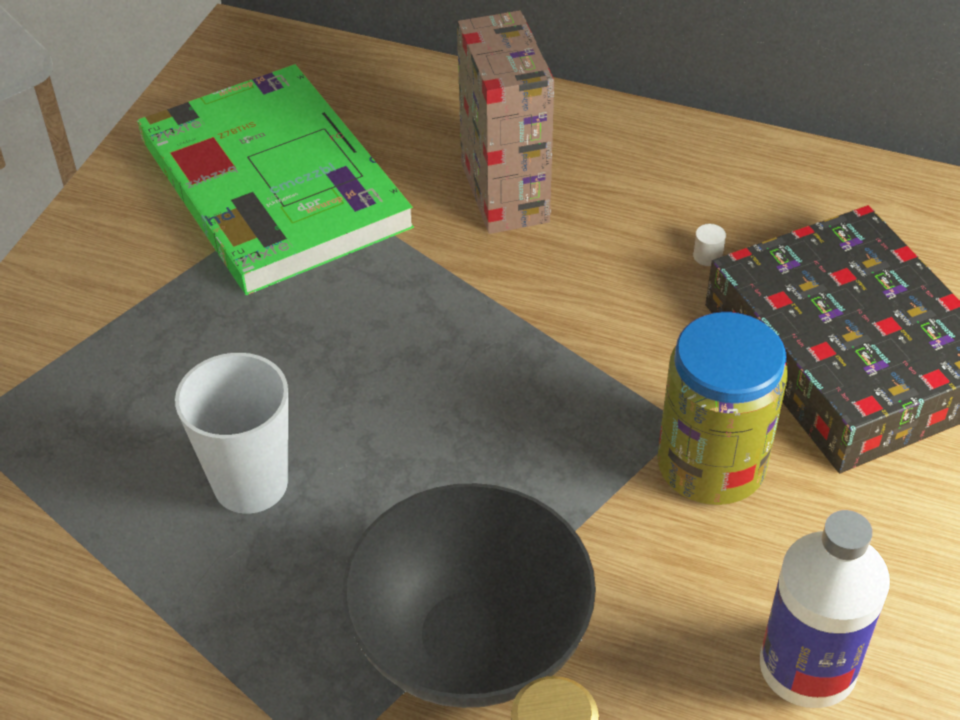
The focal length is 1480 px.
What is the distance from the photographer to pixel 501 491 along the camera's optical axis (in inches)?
42.86

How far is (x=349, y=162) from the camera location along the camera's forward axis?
4.587ft

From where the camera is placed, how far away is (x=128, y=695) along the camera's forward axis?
105.6 cm

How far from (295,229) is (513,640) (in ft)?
1.499

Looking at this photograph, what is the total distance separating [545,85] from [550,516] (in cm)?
39.0

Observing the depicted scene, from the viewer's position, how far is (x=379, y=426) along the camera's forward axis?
1.217m

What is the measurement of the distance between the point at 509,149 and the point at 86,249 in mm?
402

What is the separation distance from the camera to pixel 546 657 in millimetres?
1050

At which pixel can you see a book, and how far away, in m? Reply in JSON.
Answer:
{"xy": [274, 177], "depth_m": 1.385}

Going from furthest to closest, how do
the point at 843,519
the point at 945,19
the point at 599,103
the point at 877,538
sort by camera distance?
the point at 599,103
the point at 945,19
the point at 877,538
the point at 843,519

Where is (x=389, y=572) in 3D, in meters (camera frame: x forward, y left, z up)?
(1.088, 0.067, -0.156)

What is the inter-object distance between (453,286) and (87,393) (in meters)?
0.330

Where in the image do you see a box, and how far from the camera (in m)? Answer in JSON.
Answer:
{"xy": [852, 333], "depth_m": 1.202}

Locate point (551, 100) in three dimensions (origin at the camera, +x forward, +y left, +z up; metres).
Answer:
(1.269, -0.061, 0.223)

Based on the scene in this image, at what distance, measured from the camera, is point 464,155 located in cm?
140.8

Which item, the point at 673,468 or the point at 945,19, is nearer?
the point at 673,468

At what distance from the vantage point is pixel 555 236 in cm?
136.5

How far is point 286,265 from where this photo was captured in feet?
4.343

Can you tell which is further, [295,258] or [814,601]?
[295,258]
